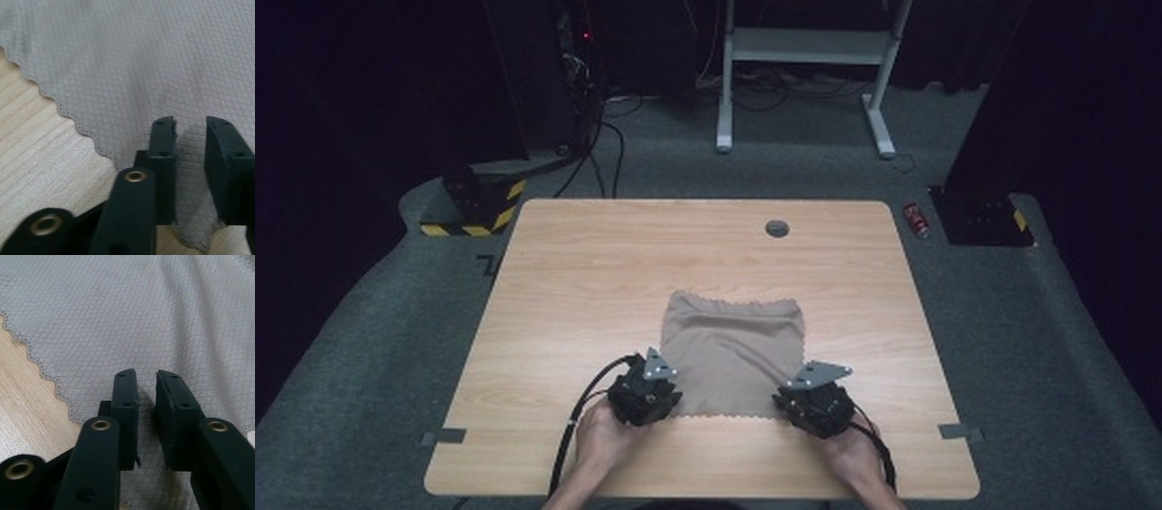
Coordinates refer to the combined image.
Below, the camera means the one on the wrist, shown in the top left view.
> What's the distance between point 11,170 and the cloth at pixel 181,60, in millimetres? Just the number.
96
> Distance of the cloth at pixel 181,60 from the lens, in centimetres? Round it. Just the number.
13
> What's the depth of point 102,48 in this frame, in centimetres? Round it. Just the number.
13
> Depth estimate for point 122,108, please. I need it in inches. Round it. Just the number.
5
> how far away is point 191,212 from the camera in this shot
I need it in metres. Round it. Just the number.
0.10
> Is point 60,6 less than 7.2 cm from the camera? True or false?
false
